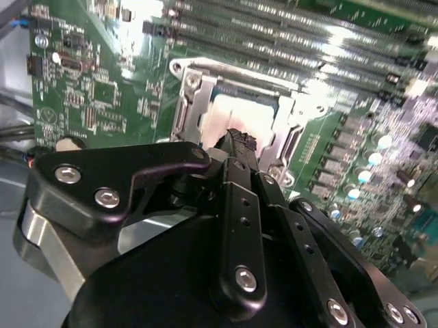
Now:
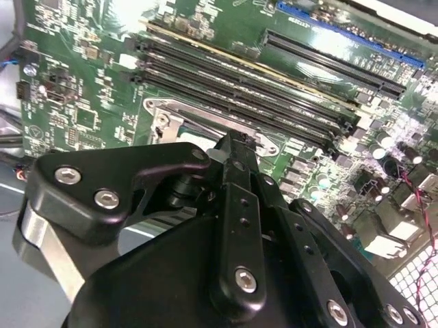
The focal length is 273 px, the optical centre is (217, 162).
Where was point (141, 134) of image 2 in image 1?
[167, 105]
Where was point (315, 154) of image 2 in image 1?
[370, 109]
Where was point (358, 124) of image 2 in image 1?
[427, 57]
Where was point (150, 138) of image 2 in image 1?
[179, 107]
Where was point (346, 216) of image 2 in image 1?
[413, 182]
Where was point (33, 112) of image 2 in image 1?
[46, 92]
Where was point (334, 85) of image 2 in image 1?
[391, 19]
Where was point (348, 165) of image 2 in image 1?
[409, 119]
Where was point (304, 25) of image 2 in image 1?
out of view
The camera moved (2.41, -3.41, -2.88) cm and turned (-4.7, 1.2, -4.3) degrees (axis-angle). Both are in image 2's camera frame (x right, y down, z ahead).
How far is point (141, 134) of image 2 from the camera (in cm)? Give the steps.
In image 1: (167, 105)
Lens distortion: small
Corrected for the turn = (167, 105) rotated by (4.7, -1.2, 4.3) degrees = (165, 77)
Shift in y = 77 - 134 = -57 px
Pixels from centre = 77 - 162 = -85 px
Depth = (focal length × move down - pixels from centre × move ahead) / shift = (273 × (-3.41) - (-85) × (-2.88)) / (-57) = (-930.93 - 244.8) / (-57) = -1175.73 / (-57) = 20.6 cm
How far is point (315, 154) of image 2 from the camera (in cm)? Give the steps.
In image 1: (370, 109)
Lens distortion: small
Corrected for the turn = (370, 109) rotated by (4.7, -1.2, 4.3) degrees = (370, 98)
Shift in y = 98 - 154 = -56 px
Pixels from centre = 98 - 162 = -64 px
Depth = (focal length × move down - pixels from centre × move ahead) / shift = (273 × (-3.41) - (-64) × (-2.88)) / (-56) = (-930.93 - 184.32) / (-56) = -1115.25 / (-56) = 19.9 cm
